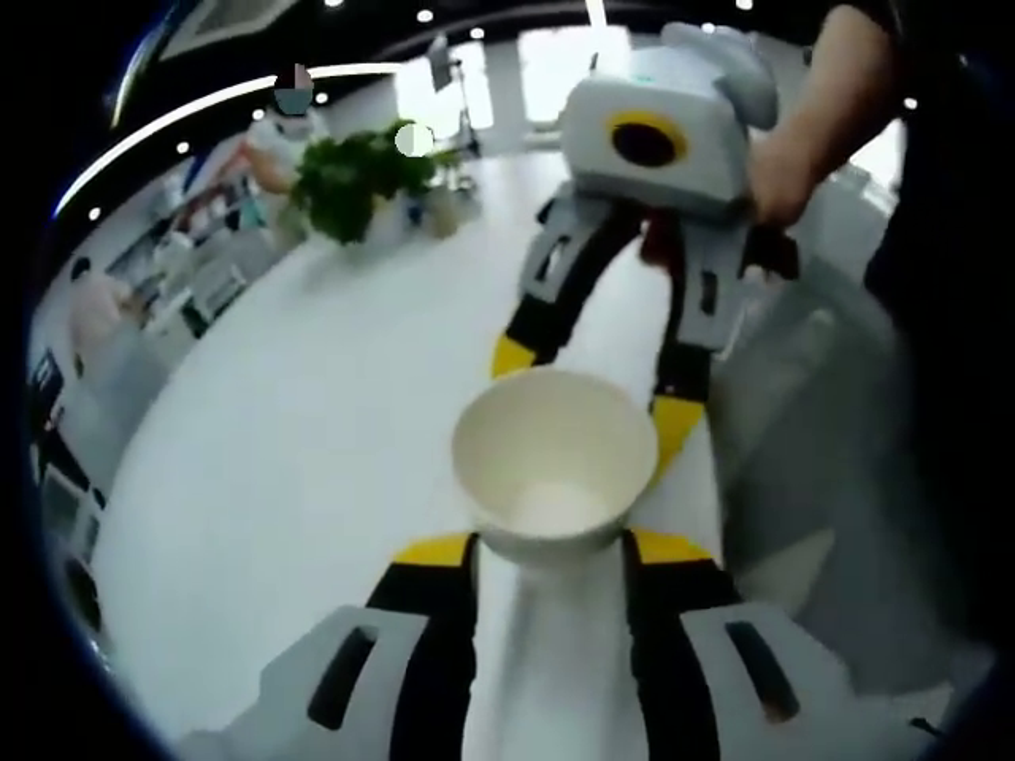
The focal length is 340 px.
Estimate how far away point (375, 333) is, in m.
0.411
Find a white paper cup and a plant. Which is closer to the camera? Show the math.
White paper cup: at (555, 452), depth ~ 14.7 cm
Plant: at (351, 173), depth ~ 43.9 cm
Comparison: 14.7 < 43.9
Closer to the camera: white paper cup
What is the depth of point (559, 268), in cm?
14.6
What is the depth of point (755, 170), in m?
0.125
